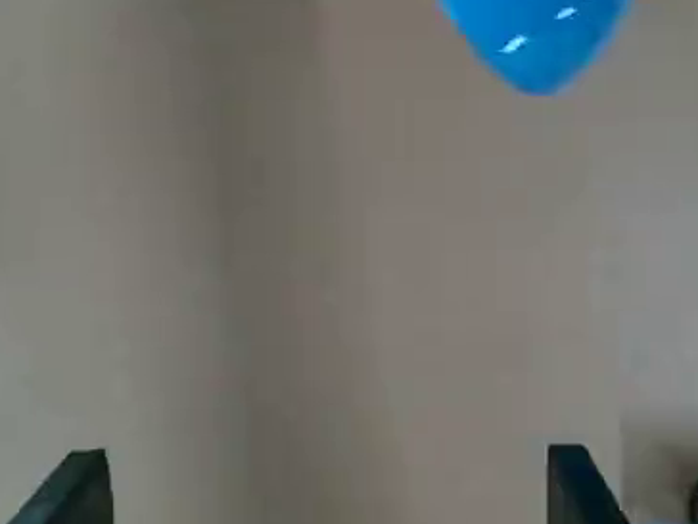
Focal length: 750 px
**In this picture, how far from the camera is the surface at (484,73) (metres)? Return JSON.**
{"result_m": 0.590}

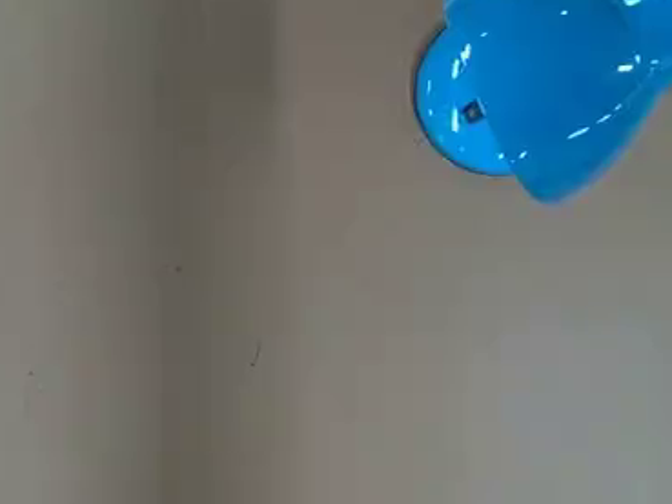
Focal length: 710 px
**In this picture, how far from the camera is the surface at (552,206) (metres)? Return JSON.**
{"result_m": 0.630}

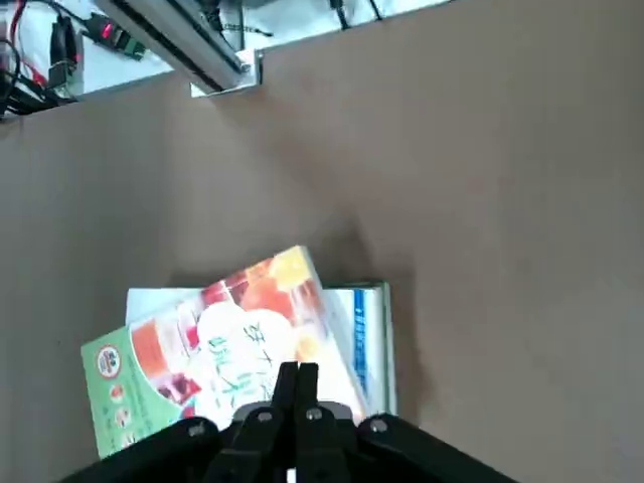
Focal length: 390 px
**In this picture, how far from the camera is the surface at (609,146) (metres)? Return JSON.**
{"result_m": 0.305}

